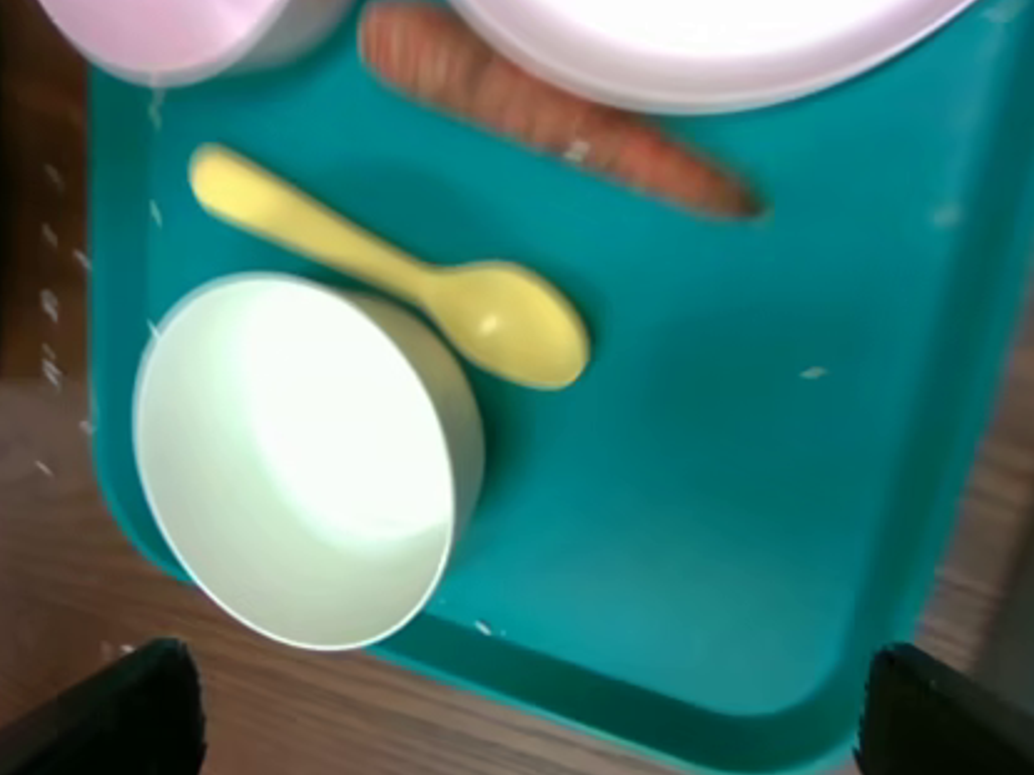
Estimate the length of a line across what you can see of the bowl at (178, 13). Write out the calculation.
Real span ≈ 9.1 cm
Edges: (48, 14), (342, 14)
Span in pixels = 342 − 48 = 294 px
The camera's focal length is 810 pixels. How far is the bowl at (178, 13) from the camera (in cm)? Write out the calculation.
Distance from the camera = focal length × real span / span in pixels = 810 × 9.1 / 294 = 25.1 cm
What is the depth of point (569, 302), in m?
0.25
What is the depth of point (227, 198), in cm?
27.9
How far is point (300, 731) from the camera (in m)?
0.34
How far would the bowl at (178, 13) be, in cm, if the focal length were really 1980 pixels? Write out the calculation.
Distance from the camera = focal length × real span / span in pixels = 1980 × 9.1 / 294 = 61.3 cm
